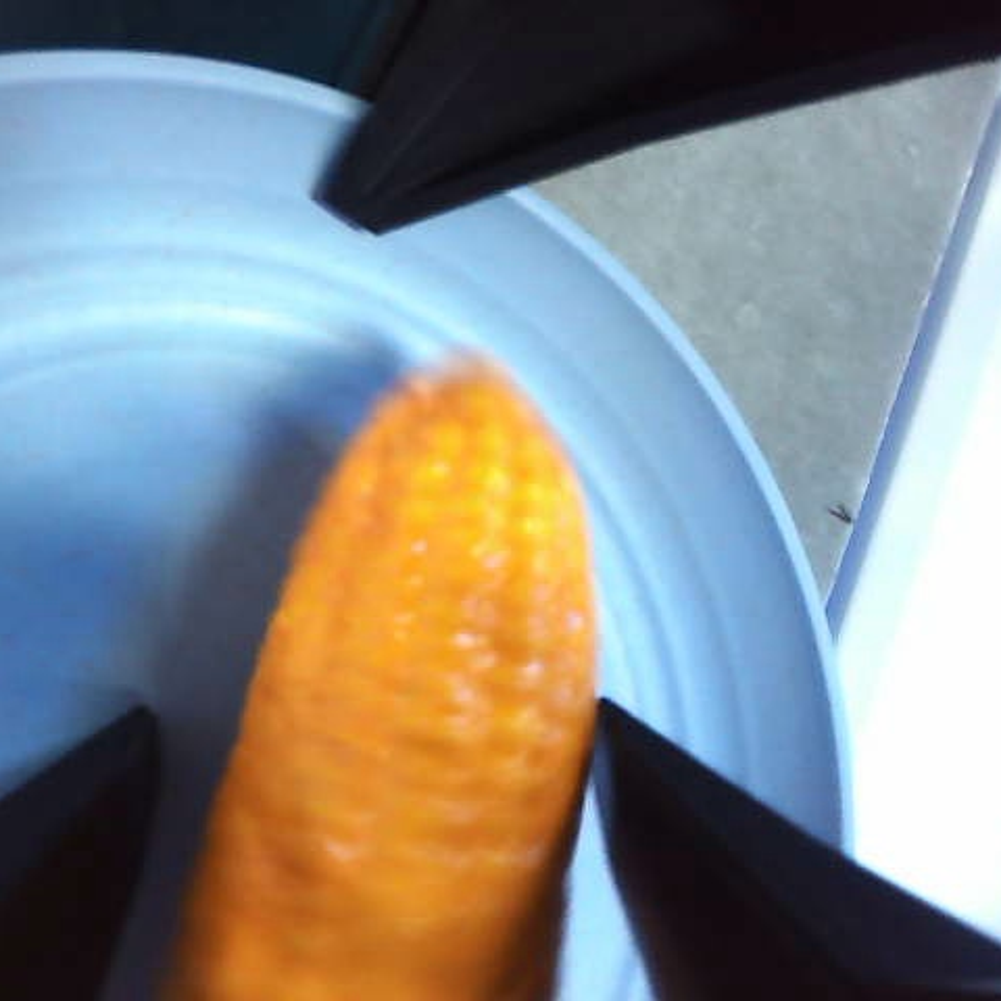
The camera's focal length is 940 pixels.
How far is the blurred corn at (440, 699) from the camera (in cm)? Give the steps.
Physical span ≈ 4.1 cm
Opposite edges: (258, 669), (593, 725)
Span in the image = √((593 - 258)² + (725 - 669)²) = 340 px
Distance from the camera = focal length × physical span / span in the image = 940 × 4.1 / 340 = 11.3 cm
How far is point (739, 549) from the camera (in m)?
0.174
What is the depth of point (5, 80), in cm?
10.9
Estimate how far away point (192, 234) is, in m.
0.133
